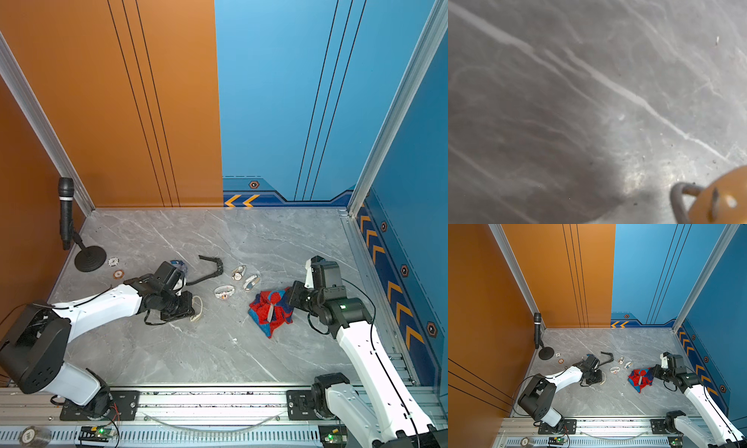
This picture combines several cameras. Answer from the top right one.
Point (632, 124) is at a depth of 4 inches.
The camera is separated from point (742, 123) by 5 inches.
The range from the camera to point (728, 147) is 5 inches.
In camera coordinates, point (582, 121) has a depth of 4 inches.
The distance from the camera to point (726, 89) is 4 inches.
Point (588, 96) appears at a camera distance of 4 inches.
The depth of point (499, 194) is 4 inches.
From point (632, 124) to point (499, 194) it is 2 inches.
